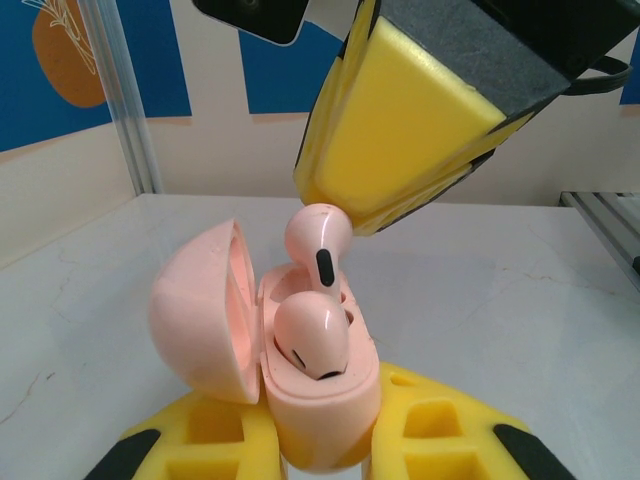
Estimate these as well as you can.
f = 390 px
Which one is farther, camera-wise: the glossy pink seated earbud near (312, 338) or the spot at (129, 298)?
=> spot at (129, 298)
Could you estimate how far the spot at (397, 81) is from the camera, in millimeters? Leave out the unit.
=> 85
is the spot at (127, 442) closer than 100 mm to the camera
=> Yes.
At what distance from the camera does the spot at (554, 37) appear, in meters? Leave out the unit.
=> 0.114
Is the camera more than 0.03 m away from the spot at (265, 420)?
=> Yes.
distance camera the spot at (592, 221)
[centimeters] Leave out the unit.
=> 49.7
